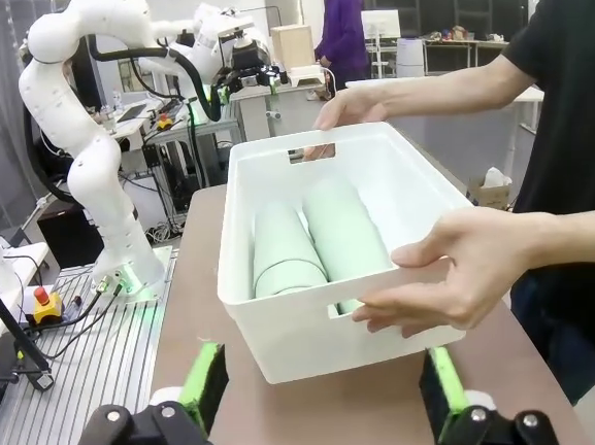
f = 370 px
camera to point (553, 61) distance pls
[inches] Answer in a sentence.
Measured from the camera, point (553, 61) is 18.2 inches away.
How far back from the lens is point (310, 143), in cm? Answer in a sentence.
Seen from the camera, point (310, 143) lies at a depth of 59.8 centimeters.
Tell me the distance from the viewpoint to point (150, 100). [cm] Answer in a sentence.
The depth of point (150, 100) is 292.1 centimeters.
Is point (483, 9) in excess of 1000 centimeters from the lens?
No
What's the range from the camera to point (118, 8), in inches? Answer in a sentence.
Point (118, 8) lies at roughly 25.4 inches from the camera.
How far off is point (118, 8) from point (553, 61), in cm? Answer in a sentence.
A straight line from point (553, 61) to point (118, 8) would be 84.6 centimeters long.
